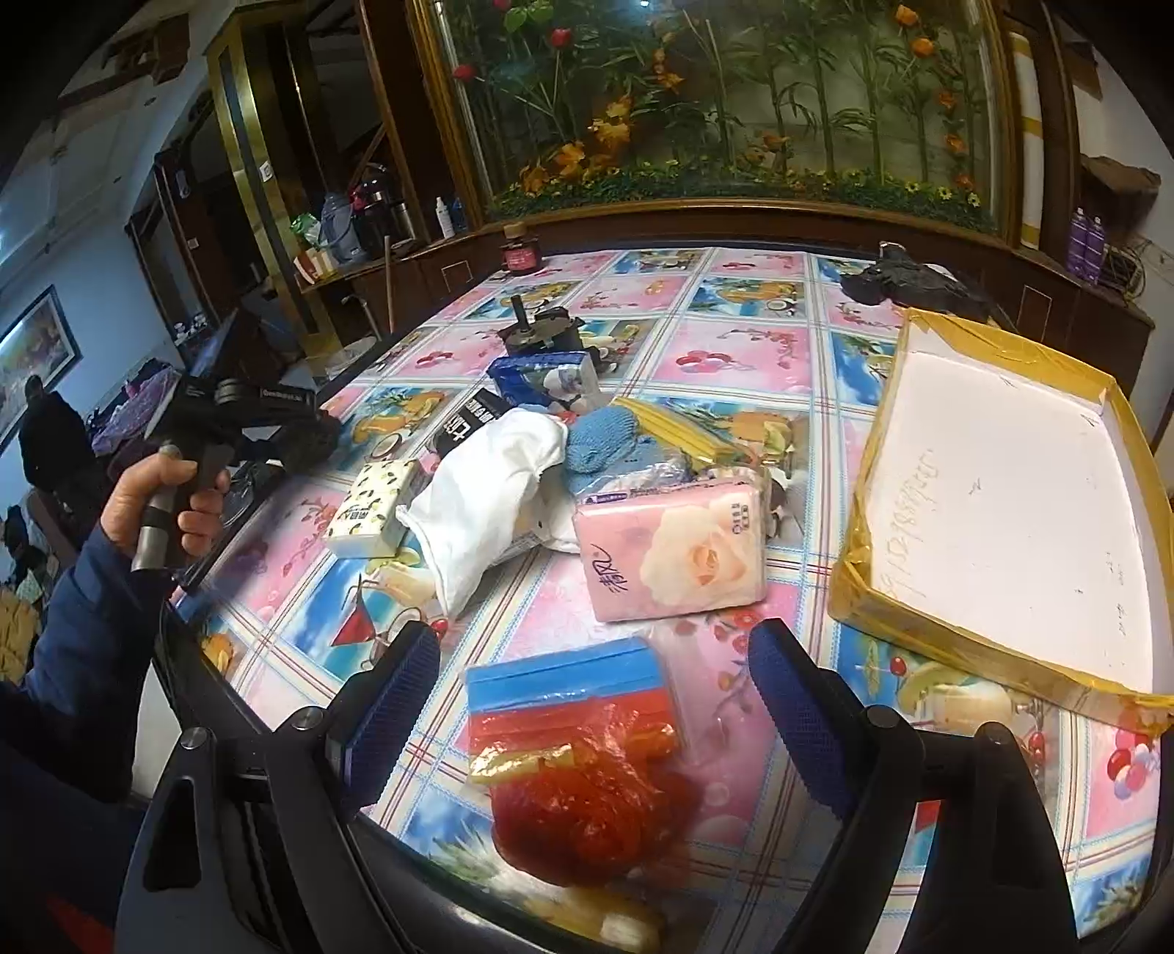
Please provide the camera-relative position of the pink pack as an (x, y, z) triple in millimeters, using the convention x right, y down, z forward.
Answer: (31, 20, 192)
